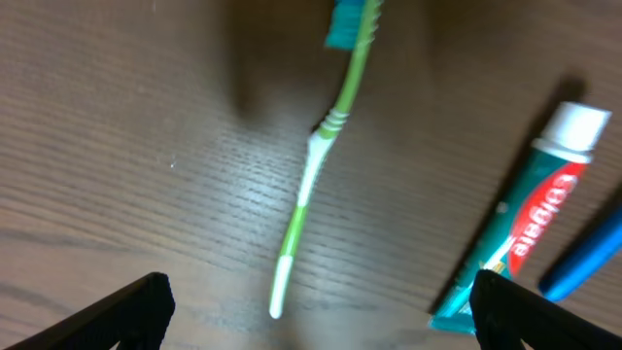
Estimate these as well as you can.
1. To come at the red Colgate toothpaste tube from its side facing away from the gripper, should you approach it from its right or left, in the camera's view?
Right
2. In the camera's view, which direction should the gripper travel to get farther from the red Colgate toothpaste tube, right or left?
Left
